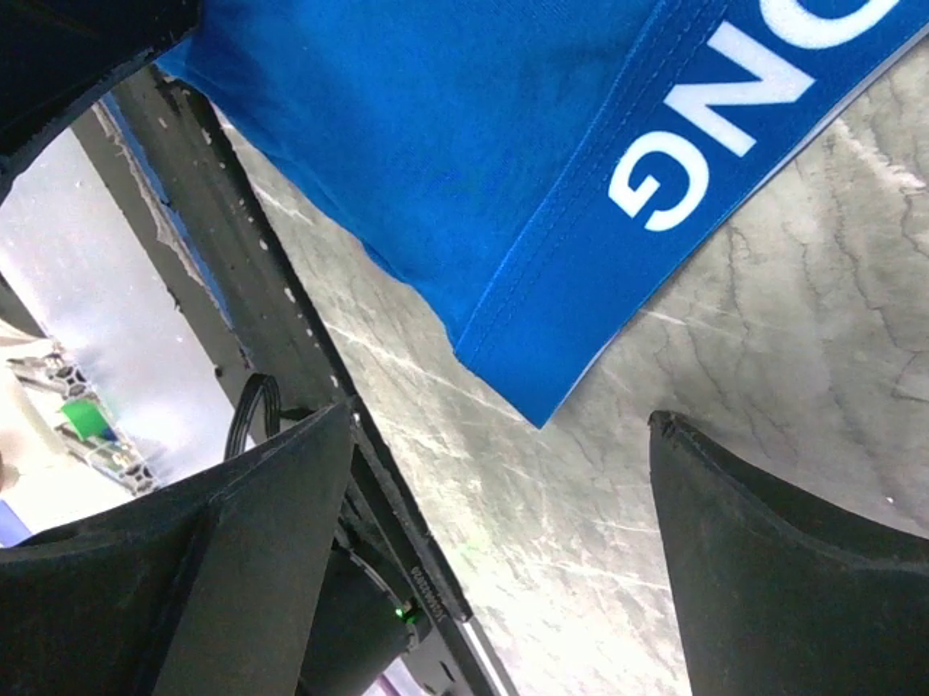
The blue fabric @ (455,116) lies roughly 7.0 centimeters from the fingertips.
